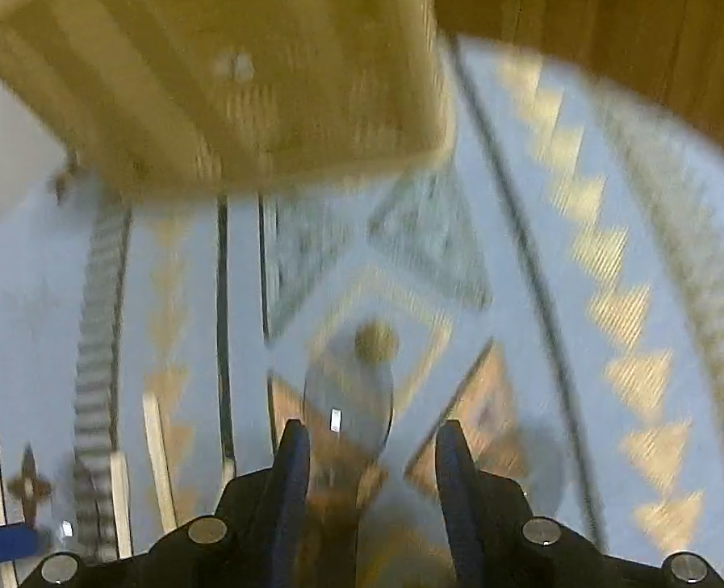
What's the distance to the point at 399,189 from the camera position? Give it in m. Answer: About 0.221 metres.
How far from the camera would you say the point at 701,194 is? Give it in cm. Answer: About 18.5 centimetres.
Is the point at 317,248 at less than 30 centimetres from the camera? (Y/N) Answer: Y.
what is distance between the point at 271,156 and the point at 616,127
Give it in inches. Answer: About 6.5 inches.
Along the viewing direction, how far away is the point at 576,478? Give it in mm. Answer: About 155 millimetres.
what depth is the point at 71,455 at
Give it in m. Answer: About 0.208 metres.
